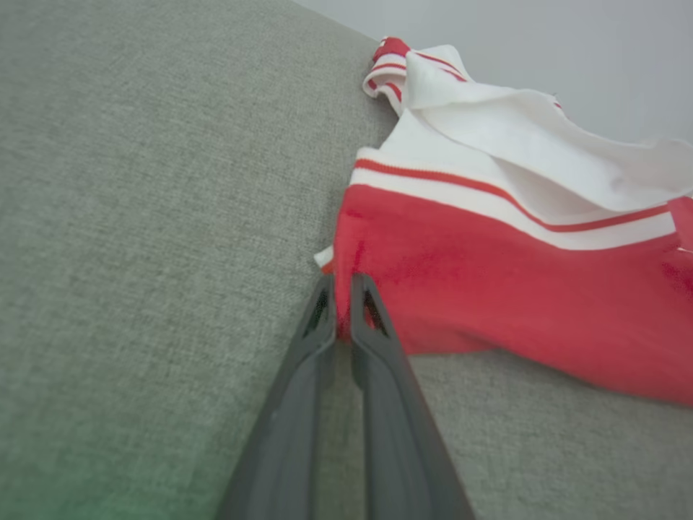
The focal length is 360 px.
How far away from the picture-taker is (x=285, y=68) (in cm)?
17.1

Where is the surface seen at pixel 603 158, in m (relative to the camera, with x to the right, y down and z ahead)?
(0.100, -0.040, 0.137)

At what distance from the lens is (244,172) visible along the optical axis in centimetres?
11.8

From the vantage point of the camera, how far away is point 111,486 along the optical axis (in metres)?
0.07

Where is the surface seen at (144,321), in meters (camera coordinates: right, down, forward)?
(-0.048, 0.015, 0.082)

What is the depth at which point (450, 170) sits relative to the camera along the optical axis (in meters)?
0.12

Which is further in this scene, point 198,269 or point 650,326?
point 650,326

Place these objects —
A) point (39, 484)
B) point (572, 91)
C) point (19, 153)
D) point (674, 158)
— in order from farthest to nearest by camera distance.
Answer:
1. point (572, 91)
2. point (674, 158)
3. point (19, 153)
4. point (39, 484)

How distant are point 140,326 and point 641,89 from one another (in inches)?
25.51

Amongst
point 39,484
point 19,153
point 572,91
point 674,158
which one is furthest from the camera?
point 572,91

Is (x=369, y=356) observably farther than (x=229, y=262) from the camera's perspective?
No

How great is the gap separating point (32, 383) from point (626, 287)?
0.20 m

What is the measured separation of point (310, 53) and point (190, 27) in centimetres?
6.4

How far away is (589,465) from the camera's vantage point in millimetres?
109

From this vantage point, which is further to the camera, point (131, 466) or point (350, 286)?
point (350, 286)

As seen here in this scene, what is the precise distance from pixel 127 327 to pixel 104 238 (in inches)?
1.00

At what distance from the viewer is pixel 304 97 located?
6.31 inches

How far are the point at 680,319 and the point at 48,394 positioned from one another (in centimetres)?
21.9

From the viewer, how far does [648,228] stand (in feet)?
0.47

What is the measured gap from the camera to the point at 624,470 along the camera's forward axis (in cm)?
11.3

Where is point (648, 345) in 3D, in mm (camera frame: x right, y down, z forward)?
(113, 32, 132)

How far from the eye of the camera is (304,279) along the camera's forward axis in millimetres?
104

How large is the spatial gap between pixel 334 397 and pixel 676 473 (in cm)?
13.0
